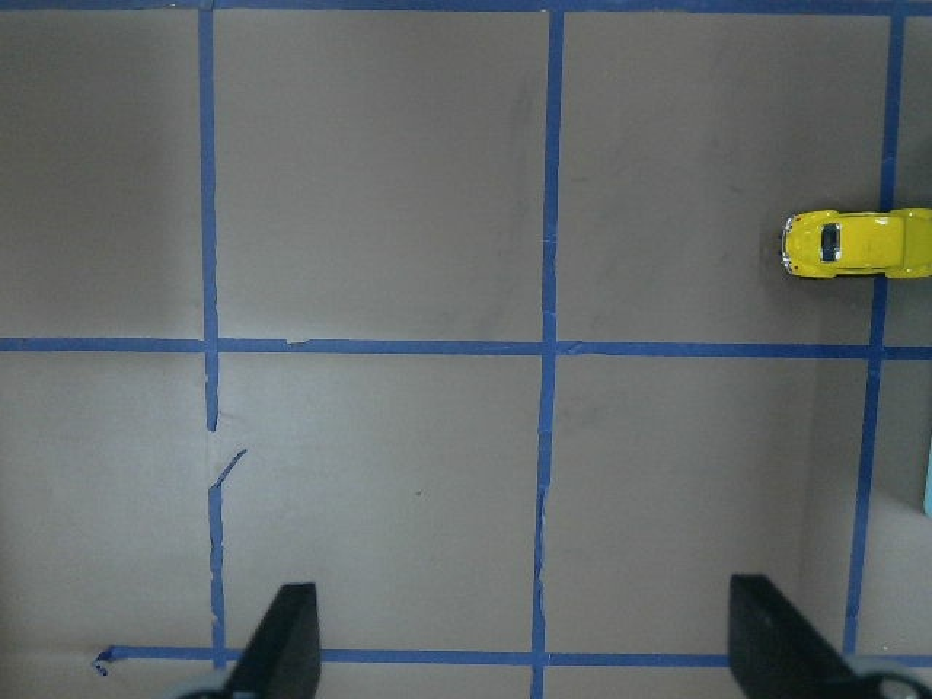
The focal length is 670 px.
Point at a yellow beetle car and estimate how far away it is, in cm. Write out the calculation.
Location: (826, 243)
Edge pixels: (856, 213), (856, 274)
Apparent span = 274 − 213 = 61 px
Physical span ≈ 4.1 cm
Distance = focal length × physical span ÷ apparent span = 670 × 4.1 ÷ 61 = 45.0 cm
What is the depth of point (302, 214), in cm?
48.4
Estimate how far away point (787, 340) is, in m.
0.494
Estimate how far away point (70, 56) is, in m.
0.471
